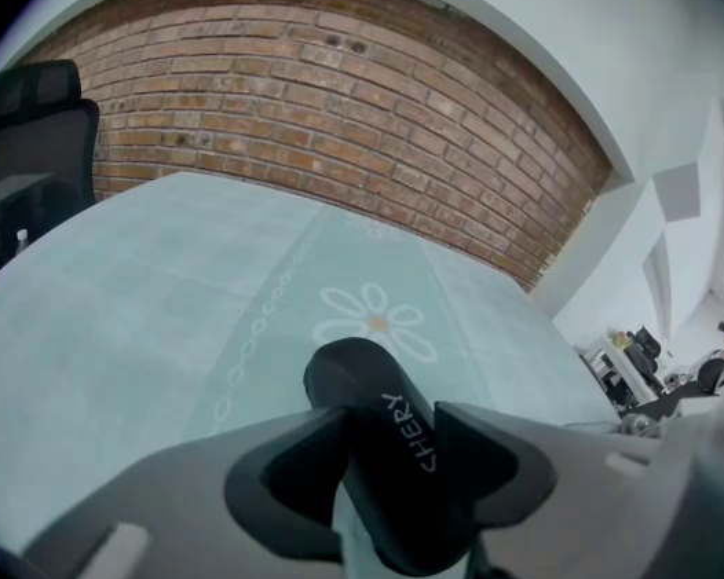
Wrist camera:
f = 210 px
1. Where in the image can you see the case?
[379, 433]
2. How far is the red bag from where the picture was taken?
Red bag not visible
